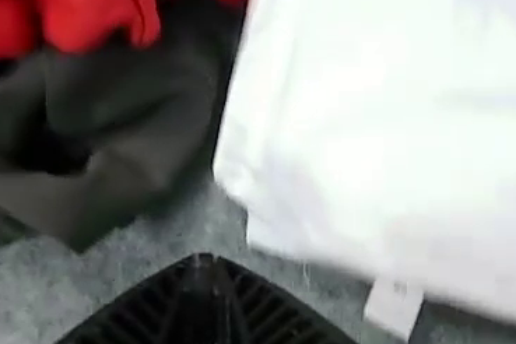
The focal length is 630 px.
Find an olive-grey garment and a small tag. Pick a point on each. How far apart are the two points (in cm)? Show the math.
Olive-grey garment: at (58, 144), depth ≈ 20.9 cm
Small tag: at (393, 305), depth ≈ 19.6 cm
Gap in the image plane ≈ 11.8 cm
Depth gap = 20.9 - 19.6 = 1.3 cm
Total distance = sqrt(gap in the image plane^2 + depth gap^2) = sqrt(11.8^2 + 1.3^2) = 11.9 cm
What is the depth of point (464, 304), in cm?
20.1
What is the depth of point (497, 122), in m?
0.206
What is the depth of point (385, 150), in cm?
20.8
